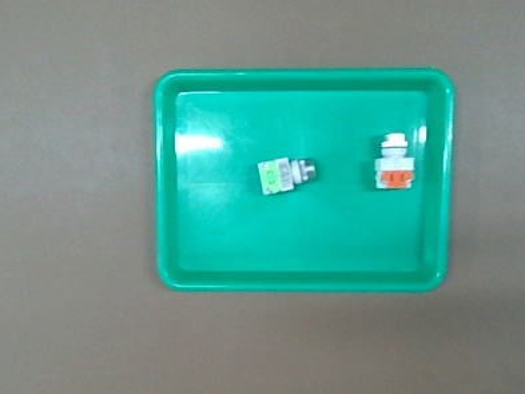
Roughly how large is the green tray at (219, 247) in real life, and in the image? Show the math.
Physical span ≈ 33.8 cm
Edges: (156, 180), (452, 180)
Apparent span = 452 - 156 = 296 px
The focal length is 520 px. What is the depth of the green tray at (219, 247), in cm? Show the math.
Depth = focal length * physical span / apparent span = 520 * 33.8 / 296 = 59.4 cm
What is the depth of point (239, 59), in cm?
60.1
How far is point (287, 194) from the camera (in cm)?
61.9
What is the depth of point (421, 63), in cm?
59.6
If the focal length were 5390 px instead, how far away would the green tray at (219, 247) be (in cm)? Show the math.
Depth = focal length * physical span / apparent span = 5390 * 33.8 / 296 = 615.5 cm
